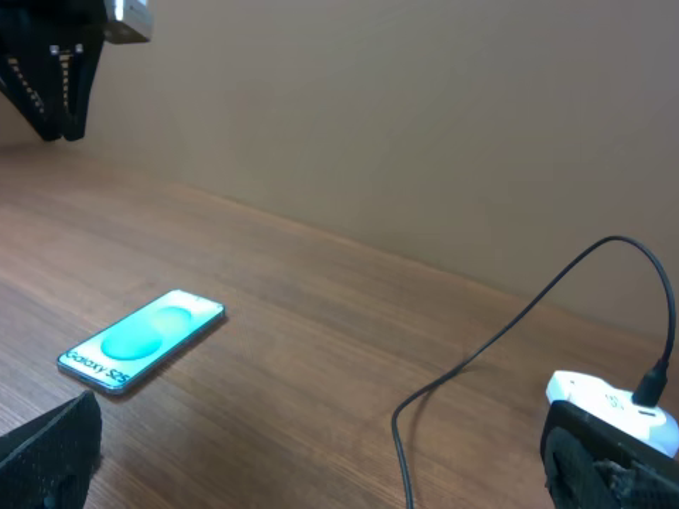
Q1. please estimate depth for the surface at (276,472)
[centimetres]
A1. 30.0 cm

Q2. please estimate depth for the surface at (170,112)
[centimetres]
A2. 77.5 cm

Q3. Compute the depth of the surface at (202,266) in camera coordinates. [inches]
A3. 21.4 in

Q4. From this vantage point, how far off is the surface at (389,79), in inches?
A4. 23.2 in

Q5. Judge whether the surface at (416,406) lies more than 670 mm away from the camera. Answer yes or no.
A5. No

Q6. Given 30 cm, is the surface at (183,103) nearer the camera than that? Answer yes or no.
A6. No

